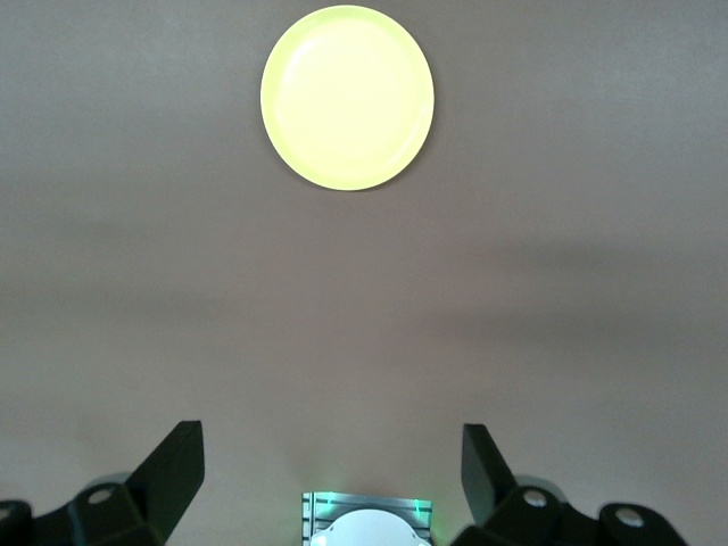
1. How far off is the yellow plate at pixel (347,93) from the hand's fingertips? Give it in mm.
Around 406 millimetres to the yellow plate at pixel (347,93).
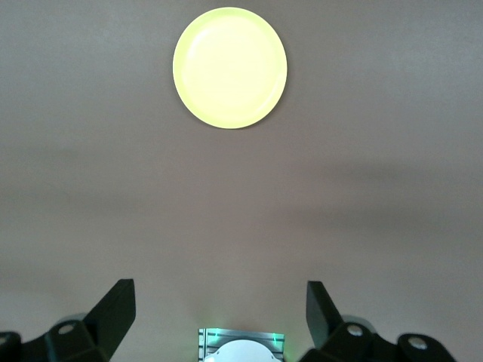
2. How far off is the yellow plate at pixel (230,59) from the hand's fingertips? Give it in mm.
Around 409 millimetres to the yellow plate at pixel (230,59).
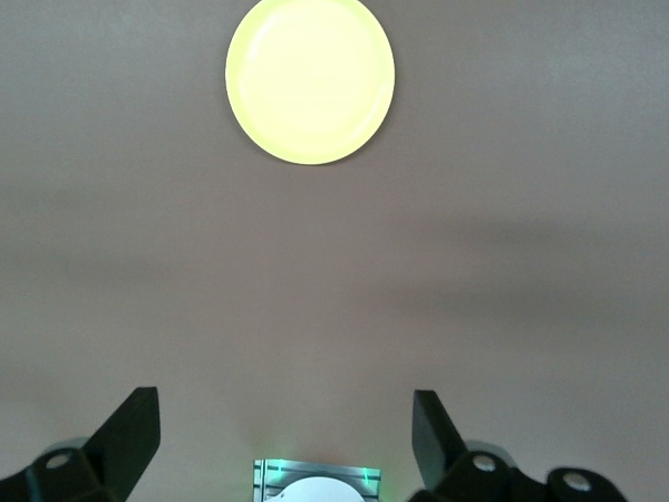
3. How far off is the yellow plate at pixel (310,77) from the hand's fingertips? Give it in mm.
Around 404 millimetres to the yellow plate at pixel (310,77).
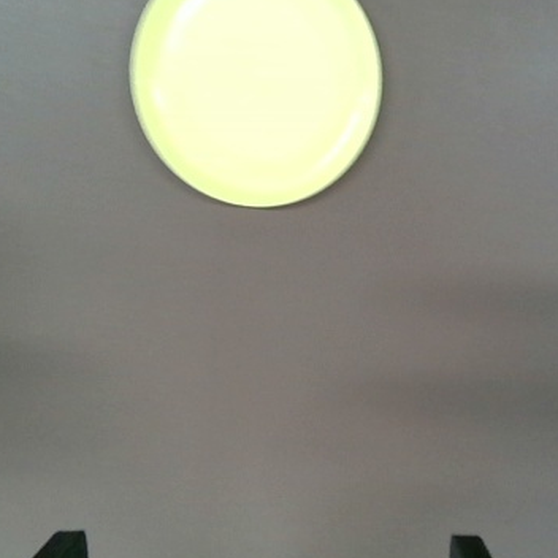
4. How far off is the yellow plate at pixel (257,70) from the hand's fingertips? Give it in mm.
Around 401 millimetres to the yellow plate at pixel (257,70).
